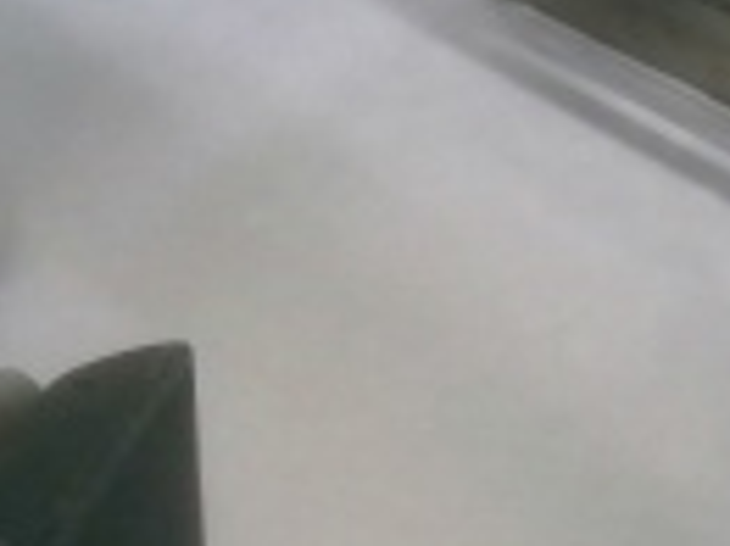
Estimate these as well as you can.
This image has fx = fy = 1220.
Quick one: depth of pixel (80, 532) in metres? Round it. Format: JSON -> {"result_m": 0.07}
If I'm looking through this camera, how far away is pixel (147, 259) in metres? Round it. Format: JSON -> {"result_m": 0.30}
From this vantage point, how far off is pixel (153, 264) in metres? Round it. Format: JSON -> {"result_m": 0.30}
Give the depth of pixel (303, 214) relative to the camera. I need it in metres. Round it. Format: JSON -> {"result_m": 0.30}
Estimate how far from the lens pixel (571, 509) is. I need it in metres. Round it. Format: JSON -> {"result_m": 0.23}
Tell me the distance between pixel (147, 259) and pixel (587, 169). I need it in metres. Round it. Format: JSON -> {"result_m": 0.11}
Which is at a greater distance from the camera, pixel (476, 498) or pixel (587, 169)? Format: JSON -> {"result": "pixel (587, 169)"}
